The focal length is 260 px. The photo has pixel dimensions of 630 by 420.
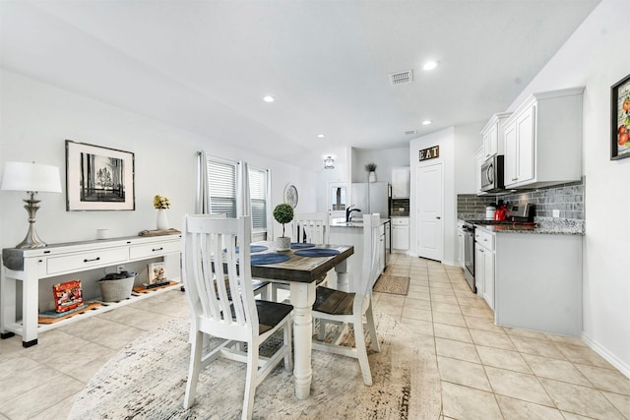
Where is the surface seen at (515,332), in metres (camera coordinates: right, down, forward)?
(1.80, 1.11, 2.35)

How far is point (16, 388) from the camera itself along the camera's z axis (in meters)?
1.68

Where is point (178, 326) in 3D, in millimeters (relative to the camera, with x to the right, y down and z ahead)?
(-1326, 1130, 2539)

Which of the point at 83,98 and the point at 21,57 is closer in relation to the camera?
the point at 21,57

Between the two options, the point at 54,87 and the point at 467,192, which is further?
the point at 467,192

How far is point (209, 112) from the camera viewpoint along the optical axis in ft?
12.4

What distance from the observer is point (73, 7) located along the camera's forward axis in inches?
73.9

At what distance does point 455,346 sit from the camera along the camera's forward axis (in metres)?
2.13

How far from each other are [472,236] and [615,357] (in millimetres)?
1772

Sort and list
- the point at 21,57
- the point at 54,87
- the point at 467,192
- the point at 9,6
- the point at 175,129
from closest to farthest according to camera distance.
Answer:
the point at 9,6, the point at 21,57, the point at 54,87, the point at 175,129, the point at 467,192

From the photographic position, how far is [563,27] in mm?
2248

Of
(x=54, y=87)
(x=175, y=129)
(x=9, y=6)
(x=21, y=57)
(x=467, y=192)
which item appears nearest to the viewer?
(x=9, y=6)

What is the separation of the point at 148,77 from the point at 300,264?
2.73 meters

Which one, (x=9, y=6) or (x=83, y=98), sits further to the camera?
(x=83, y=98)

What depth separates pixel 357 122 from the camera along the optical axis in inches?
185

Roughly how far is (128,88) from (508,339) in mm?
4567

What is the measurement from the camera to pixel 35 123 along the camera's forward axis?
266 centimetres

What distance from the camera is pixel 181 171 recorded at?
4.18m

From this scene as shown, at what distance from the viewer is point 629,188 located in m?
1.72

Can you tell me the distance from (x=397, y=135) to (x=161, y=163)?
4.53m

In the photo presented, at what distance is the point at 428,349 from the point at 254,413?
4.59 ft

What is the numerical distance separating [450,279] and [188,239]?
397cm

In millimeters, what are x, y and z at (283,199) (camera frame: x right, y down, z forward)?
(-854, -298, 7184)
